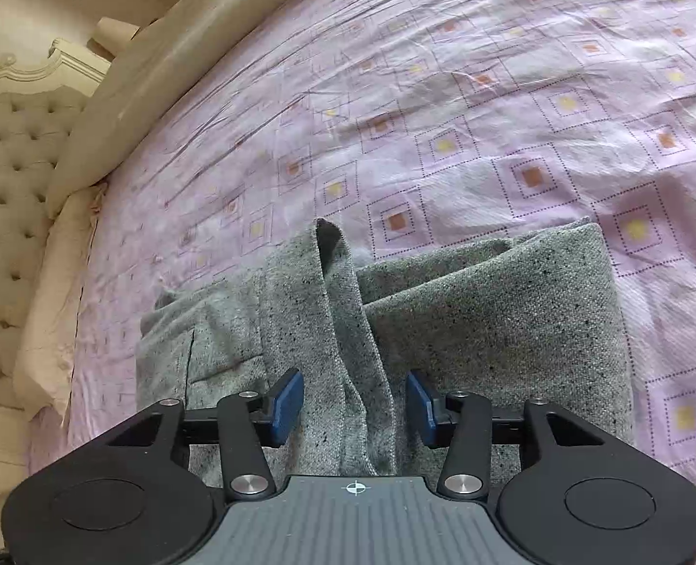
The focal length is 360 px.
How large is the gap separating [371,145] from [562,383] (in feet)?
0.645

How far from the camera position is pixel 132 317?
41.4 centimetres

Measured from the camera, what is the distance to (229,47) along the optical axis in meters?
0.557

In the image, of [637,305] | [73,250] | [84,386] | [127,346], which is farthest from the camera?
[73,250]

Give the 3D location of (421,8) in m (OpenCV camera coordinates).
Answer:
(0.067, -0.261, 0.264)

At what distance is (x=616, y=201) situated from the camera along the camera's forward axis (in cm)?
13.1

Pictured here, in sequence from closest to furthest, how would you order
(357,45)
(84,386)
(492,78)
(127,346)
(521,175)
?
(521,175) < (492,78) < (357,45) < (127,346) < (84,386)

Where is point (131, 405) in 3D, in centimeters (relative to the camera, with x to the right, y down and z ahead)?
(-26.1, 14.4, 36.0)

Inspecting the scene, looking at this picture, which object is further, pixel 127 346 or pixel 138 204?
pixel 138 204

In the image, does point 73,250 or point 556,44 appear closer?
point 556,44

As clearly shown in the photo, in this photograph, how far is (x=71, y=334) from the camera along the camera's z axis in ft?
2.171

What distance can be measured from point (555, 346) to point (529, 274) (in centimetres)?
3.0

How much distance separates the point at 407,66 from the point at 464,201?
0.144 meters

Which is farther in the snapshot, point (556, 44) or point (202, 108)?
point (202, 108)

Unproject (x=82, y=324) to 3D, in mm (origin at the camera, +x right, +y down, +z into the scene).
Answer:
(-559, 81, 606)

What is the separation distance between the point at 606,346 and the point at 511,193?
9.2 centimetres

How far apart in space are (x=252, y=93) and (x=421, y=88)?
258mm

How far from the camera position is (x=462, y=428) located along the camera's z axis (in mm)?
76

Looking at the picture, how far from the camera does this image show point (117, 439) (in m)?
0.067

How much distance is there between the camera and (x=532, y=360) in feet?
0.382

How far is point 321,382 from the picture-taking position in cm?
14.2

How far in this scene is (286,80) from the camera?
355 mm

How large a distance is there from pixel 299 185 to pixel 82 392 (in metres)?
0.586
